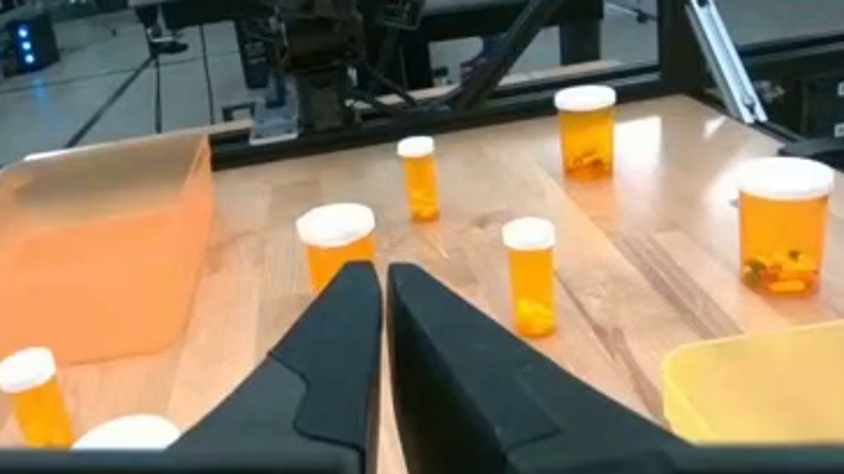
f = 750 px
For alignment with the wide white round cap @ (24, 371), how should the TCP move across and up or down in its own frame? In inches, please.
It's 5.7 in left and 5.9 in down in the gripper's frame.

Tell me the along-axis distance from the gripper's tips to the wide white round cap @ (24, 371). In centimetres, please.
19.4 cm forward.

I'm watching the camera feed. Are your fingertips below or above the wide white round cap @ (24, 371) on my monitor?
The fingertips appear above the wide white round cap @ (24, 371) in the picture.

